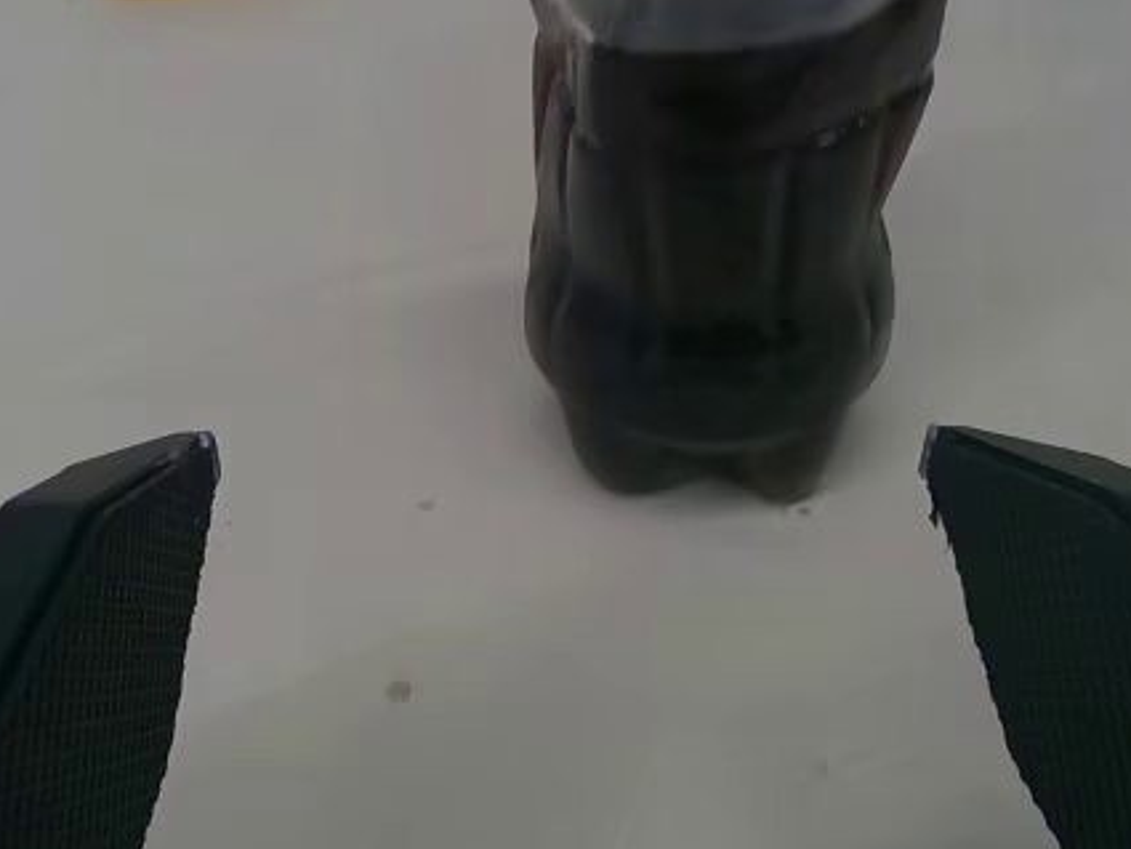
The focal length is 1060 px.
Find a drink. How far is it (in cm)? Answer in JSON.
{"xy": [709, 270], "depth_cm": 14.7}
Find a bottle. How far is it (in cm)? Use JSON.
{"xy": [743, 169], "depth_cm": 13.7}
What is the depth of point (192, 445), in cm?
9.7
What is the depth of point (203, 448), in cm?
9.9
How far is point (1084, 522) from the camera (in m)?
0.078
